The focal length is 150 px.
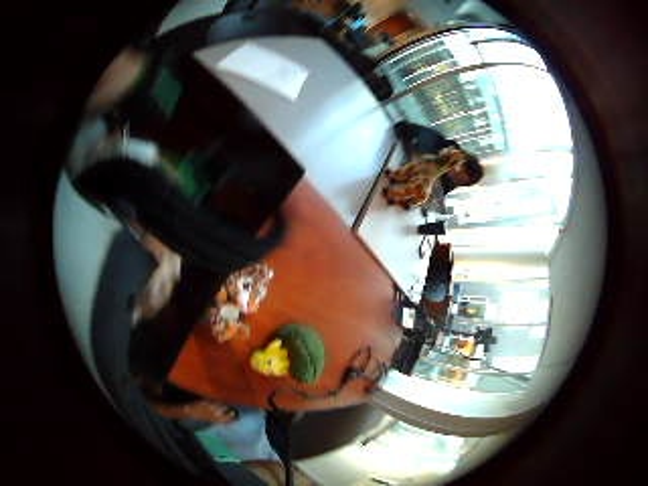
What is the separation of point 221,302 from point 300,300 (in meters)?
0.186

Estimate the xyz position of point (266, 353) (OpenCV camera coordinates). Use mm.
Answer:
(-145, 276, 279)

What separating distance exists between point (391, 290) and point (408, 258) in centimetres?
18.9

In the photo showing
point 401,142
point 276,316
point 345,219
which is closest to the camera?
point 276,316

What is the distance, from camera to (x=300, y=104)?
1.150 feet

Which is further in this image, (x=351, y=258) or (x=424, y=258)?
(x=424, y=258)

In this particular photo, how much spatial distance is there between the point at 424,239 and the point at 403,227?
336mm

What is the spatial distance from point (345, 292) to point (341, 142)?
47.6 centimetres

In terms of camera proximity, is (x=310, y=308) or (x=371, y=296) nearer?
(x=310, y=308)

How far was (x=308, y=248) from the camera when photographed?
1.210ft

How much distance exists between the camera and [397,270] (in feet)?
2.137

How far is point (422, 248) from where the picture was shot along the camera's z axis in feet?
2.836

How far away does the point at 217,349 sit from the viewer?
0.215 m

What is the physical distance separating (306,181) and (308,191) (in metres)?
0.026

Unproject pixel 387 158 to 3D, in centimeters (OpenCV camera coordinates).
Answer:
(26.2, -33.5, 61.2)

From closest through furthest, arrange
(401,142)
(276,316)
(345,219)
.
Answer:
(276,316), (345,219), (401,142)

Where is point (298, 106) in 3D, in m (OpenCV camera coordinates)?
(-0.086, -0.362, 0.346)

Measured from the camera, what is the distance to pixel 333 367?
429mm

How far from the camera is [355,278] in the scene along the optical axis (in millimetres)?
484

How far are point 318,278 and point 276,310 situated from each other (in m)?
0.133

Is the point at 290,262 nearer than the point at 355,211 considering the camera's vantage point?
Yes

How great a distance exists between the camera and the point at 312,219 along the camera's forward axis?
38.0 centimetres

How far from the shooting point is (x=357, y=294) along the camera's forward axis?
49.4cm
